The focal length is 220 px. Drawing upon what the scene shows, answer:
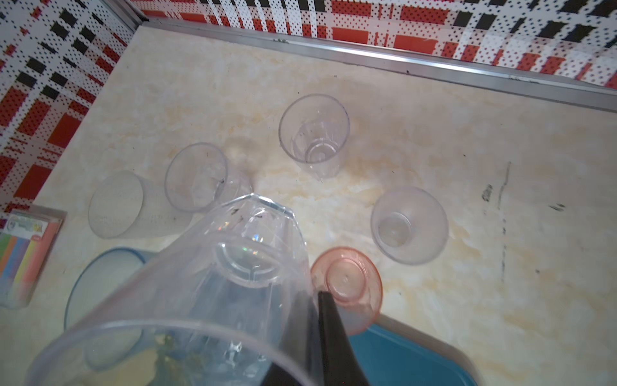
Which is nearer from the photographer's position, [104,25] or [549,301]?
[549,301]

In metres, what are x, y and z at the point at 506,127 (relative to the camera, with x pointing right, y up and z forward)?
(0.277, 0.082, 0.304)

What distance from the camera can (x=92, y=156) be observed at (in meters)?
0.417

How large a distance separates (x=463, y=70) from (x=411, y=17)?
0.117 metres

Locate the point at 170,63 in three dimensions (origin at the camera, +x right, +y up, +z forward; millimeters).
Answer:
(-292, 245, 449)

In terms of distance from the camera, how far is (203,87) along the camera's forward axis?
1.370ft

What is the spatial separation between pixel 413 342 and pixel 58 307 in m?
0.533

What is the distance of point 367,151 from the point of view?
329 mm

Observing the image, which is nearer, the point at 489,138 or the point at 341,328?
the point at 341,328

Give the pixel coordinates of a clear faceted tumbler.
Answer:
(234, 267)

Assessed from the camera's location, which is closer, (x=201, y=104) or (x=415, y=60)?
(x=415, y=60)

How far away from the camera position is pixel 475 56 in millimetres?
353

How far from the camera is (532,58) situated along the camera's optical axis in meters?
0.325

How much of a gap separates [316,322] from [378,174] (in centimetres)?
26.4

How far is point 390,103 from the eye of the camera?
1.126ft

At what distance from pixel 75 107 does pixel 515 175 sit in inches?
33.07

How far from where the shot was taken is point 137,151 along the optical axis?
40.3cm

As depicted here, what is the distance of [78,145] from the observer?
431mm
